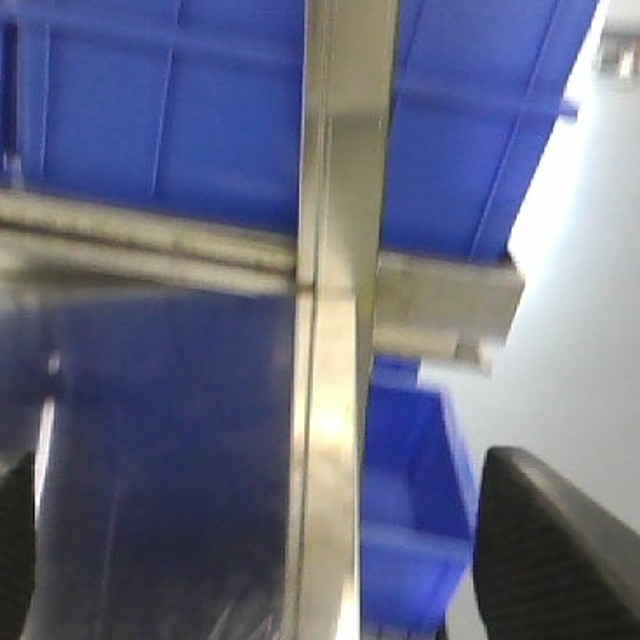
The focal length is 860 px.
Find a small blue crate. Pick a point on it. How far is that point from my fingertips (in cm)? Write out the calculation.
Where the fingertips would meet: pixel (255, 512), depth ≈ 12.0 cm
Small blue crate: pixel (418, 473), depth ≈ 132.7 cm
Ahead = object depth - fingertip depth = 132.7 - 12.0 = 120.7 cm
Right of the fingertips ≈ 25.2 cm
Down from the fingertips ≈ 24.2 cm
Total distance = √(ahead² + right² + down²) = √(120.7² + 25.2² + 24.2²) = 125.7 cm
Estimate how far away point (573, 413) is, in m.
1.984
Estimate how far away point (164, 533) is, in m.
0.472
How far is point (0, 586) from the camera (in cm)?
10.1
